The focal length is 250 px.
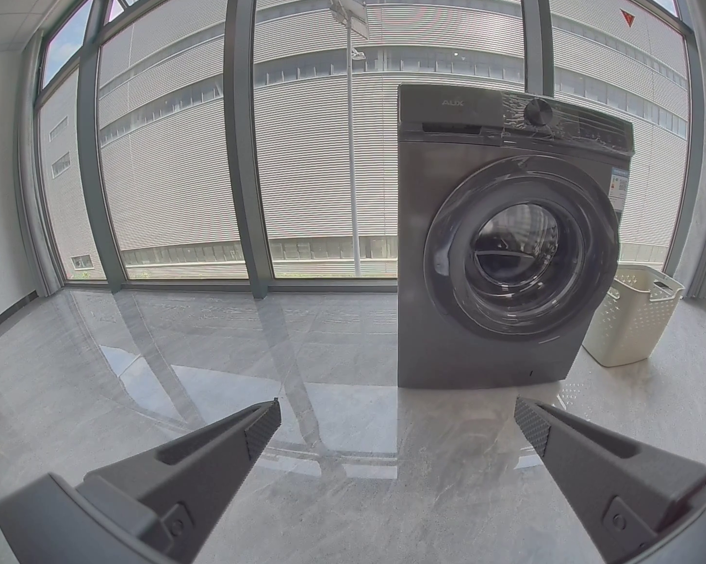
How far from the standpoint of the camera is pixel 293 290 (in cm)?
148.1

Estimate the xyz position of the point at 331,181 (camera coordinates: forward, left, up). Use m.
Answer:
(1.253, 0.121, 0.515)

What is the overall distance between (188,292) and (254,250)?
0.679 metres

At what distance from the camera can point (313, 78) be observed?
1.021 metres

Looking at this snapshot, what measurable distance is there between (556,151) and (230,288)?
5.586ft

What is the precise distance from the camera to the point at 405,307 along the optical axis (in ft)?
2.043

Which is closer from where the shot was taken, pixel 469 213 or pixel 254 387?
pixel 469 213

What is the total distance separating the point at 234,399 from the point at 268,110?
4.309 ft

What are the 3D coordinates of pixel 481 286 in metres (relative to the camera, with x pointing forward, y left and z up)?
(0.583, -0.323, -0.013)

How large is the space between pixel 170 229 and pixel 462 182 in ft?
5.900

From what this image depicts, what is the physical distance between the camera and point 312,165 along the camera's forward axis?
1.229 meters

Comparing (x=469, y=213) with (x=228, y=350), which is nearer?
(x=469, y=213)

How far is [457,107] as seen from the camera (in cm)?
39.9

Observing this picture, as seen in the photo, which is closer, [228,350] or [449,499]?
[449,499]

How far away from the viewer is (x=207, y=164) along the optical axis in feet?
4.189

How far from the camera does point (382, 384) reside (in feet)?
2.630

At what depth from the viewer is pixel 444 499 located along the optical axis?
0.443 m
